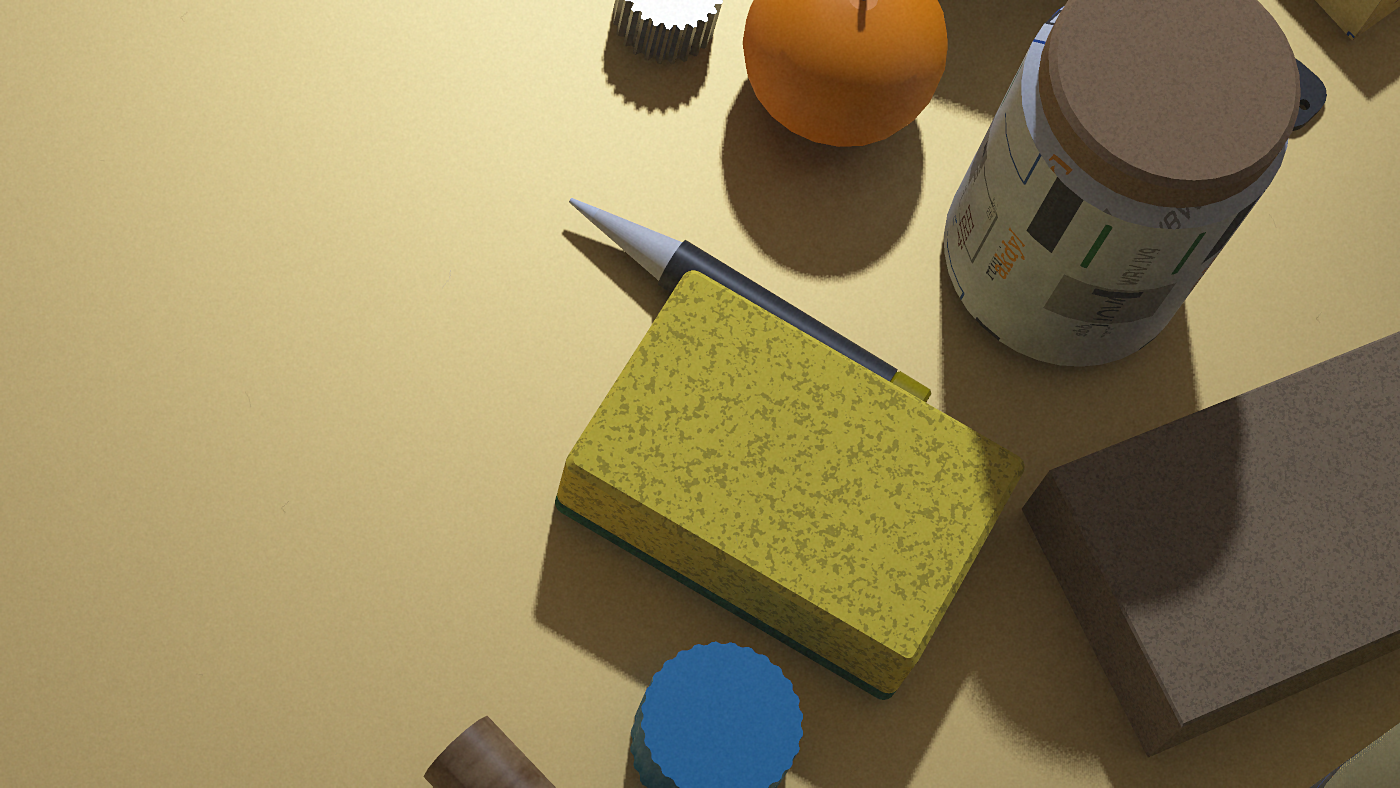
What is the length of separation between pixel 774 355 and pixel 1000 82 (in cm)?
14.6

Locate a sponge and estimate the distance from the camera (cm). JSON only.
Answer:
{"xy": [787, 484], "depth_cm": 80.2}

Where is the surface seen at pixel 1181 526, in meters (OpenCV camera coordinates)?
(0.140, 0.039, 0.817)

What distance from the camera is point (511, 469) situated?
0.832m

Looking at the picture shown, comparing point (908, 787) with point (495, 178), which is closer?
point (908, 787)

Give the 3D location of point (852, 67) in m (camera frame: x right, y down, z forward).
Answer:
(0.046, -0.098, 0.839)

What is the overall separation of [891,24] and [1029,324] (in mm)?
99

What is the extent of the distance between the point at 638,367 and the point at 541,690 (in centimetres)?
9.7

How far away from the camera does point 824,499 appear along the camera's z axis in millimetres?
802

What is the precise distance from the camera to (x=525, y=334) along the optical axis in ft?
2.784

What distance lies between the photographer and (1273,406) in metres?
0.835

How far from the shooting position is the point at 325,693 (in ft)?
2.619

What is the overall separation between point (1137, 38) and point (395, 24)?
24.3 centimetres

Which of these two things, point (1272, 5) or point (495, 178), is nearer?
point (495, 178)

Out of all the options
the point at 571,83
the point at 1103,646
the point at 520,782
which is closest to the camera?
the point at 520,782

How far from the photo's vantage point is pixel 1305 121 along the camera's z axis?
911 millimetres

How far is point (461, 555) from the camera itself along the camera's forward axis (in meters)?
0.819

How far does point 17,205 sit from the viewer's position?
0.841 m
